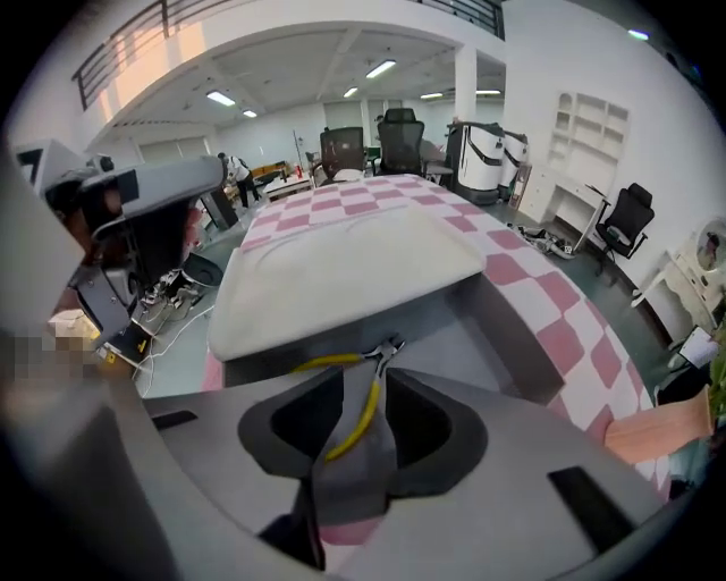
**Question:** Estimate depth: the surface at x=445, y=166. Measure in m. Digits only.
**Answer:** 2.06

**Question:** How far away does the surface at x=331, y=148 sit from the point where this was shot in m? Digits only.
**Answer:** 1.66

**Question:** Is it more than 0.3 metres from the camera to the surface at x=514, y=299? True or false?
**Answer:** false

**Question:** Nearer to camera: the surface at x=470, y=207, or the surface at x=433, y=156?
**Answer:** surface at x=470, y=207

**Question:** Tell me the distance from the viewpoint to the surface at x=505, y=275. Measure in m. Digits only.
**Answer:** 0.23

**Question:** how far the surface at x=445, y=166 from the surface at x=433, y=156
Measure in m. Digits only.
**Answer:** 0.22

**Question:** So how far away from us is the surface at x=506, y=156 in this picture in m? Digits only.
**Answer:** 1.69

